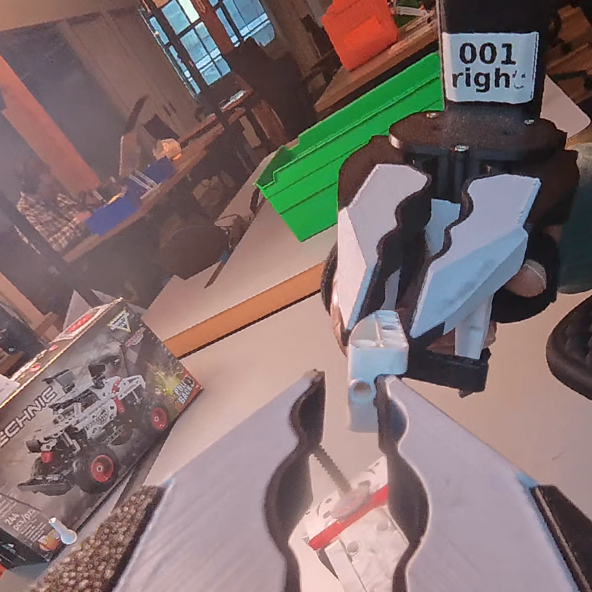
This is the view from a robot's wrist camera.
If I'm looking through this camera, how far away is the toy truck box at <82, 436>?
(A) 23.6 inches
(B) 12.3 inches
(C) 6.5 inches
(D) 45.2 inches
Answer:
(A) 23.6 inches
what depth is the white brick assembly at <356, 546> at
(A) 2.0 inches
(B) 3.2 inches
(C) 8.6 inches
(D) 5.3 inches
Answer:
(C) 8.6 inches
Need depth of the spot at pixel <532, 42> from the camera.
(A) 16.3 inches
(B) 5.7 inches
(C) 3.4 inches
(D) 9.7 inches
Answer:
(D) 9.7 inches
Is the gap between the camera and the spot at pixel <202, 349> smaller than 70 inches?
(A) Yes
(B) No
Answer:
(A) Yes
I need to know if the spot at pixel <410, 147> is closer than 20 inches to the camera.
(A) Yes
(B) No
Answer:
(A) Yes
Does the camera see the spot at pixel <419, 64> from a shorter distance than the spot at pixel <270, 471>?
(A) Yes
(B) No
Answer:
(B) No
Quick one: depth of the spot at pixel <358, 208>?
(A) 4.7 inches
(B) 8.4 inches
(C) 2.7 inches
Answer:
(B) 8.4 inches
